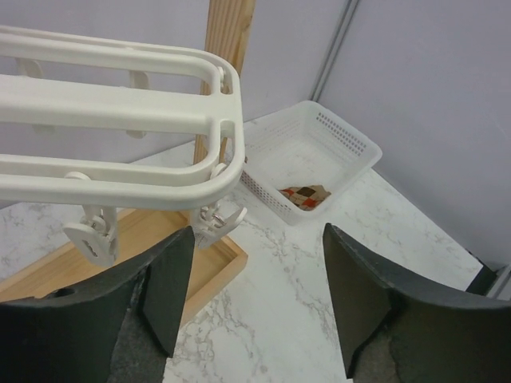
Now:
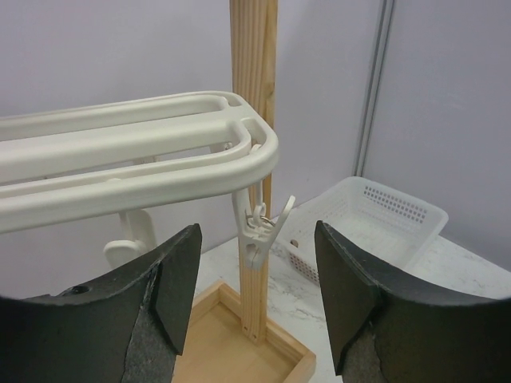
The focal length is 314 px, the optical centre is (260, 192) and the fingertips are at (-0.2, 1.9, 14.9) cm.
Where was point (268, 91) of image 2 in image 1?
[245, 24]
